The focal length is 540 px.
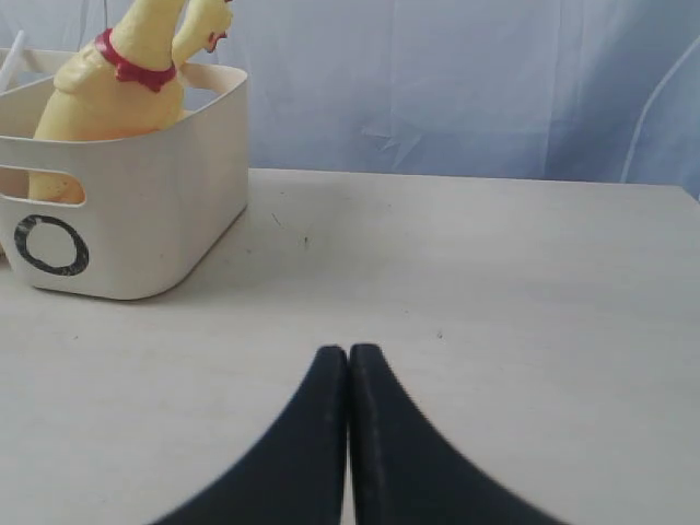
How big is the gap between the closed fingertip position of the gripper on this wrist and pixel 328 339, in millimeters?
301

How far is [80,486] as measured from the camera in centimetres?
30.6

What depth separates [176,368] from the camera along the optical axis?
387mm

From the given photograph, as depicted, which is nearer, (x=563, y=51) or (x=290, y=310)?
(x=290, y=310)

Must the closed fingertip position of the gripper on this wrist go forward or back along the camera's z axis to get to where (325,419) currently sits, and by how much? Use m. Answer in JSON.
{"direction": "back", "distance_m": 0.035}

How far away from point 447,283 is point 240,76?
30.5cm

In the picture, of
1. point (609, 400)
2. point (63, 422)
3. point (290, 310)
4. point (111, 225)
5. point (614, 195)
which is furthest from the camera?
point (614, 195)

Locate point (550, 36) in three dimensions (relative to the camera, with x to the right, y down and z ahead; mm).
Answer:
(262, -263, 703)

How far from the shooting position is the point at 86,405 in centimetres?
35.7

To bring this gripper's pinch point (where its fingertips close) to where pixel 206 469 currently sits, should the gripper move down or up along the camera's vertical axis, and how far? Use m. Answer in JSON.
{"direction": "down", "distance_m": 0.103}

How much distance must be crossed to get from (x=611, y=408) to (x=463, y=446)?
0.111m

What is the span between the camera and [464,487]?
66mm

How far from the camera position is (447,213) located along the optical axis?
605mm

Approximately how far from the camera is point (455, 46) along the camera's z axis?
0.722 m

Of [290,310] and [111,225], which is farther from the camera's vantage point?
[290,310]

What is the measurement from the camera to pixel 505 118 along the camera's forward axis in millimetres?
766

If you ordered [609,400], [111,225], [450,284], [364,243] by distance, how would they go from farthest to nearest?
1. [364,243]
2. [450,284]
3. [111,225]
4. [609,400]

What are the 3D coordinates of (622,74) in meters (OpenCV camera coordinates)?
(0.365, -0.219, 0.724)

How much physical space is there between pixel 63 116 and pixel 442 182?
17.39 inches

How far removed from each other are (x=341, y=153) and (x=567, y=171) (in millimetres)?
335

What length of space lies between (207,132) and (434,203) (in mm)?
281

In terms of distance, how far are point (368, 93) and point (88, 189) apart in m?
0.470

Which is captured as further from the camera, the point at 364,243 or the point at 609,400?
the point at 364,243

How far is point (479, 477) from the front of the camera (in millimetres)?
69

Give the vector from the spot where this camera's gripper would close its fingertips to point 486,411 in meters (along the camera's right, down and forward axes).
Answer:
(0.092, 0.083, 0.240)

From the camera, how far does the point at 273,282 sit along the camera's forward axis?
1.581 feet

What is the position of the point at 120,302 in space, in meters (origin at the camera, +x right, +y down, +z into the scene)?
(-0.190, 0.052, 0.451)
